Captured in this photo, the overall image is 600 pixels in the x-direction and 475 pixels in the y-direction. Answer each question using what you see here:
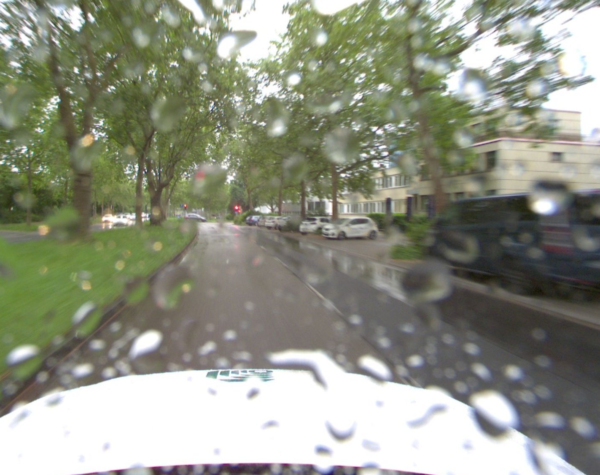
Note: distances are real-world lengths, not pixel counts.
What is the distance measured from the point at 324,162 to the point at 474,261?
2630cm

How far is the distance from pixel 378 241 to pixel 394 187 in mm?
25432

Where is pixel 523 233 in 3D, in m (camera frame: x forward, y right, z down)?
(8.59, 4.13, -0.11)

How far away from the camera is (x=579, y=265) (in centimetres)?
802

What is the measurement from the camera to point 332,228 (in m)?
26.8

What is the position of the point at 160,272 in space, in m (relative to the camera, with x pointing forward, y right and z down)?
(10.17, -3.64, 0.90)

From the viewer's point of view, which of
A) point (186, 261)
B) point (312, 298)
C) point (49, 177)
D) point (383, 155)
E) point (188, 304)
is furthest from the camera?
point (49, 177)

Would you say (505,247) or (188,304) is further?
(505,247)

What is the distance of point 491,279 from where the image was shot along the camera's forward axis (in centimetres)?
1054

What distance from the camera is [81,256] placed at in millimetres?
9087

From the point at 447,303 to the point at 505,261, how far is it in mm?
2283

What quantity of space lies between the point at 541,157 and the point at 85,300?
3401cm

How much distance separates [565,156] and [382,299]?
31.8m

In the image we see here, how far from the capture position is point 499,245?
369 inches

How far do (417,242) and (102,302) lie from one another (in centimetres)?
1147

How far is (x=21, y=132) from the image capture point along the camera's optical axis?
2701 centimetres

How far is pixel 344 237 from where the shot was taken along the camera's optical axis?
2655cm

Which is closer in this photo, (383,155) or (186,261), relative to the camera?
(186,261)

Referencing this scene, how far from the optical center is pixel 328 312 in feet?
22.1

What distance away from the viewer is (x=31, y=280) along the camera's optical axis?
5975 millimetres

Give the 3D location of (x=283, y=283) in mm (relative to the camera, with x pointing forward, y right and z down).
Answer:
(9306, -455, 1001)

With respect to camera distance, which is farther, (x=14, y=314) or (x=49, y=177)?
(x=49, y=177)

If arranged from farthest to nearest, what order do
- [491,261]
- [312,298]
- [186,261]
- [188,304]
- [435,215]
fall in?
[186,261], [435,215], [491,261], [312,298], [188,304]
